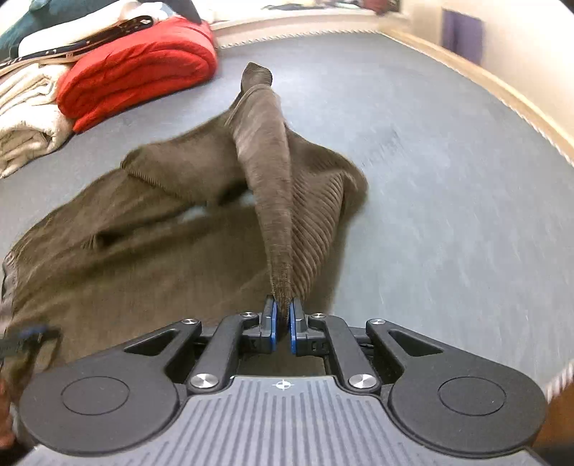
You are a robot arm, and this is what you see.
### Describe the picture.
A black two-fingered gripper lifts part of a dark brownish garment from a grey surface, with folded red and white fabrics piled at the upper left.

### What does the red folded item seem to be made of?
Soft fabric

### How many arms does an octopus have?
Eight

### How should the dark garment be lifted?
Pinch a fold and lift gently

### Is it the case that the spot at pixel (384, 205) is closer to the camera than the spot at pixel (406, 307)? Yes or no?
No

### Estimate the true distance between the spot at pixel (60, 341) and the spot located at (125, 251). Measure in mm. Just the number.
170

